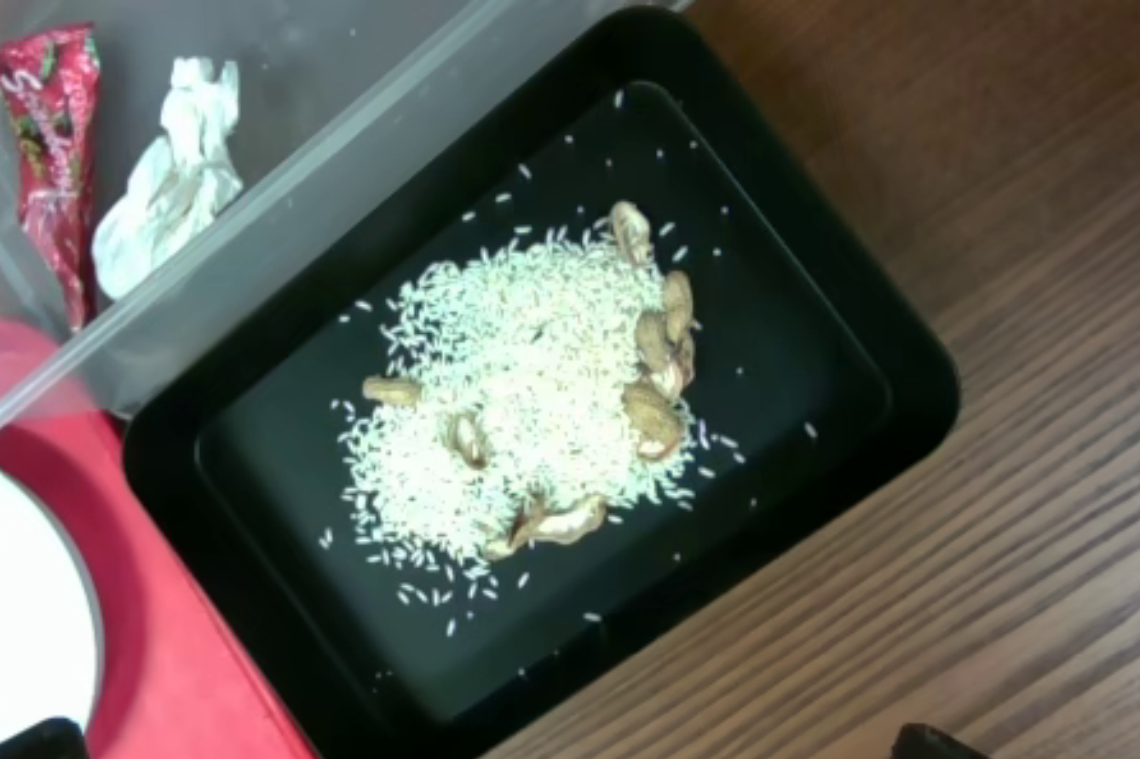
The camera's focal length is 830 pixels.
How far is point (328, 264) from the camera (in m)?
0.32
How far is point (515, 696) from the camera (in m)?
0.34
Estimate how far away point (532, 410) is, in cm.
33.1
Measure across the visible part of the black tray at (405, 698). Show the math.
True size ≈ 27.1 cm
Opposite edges: (242, 640), (817, 197)
Apparent size = √((817 − 242)² + (640 − 197)²) = 726 px
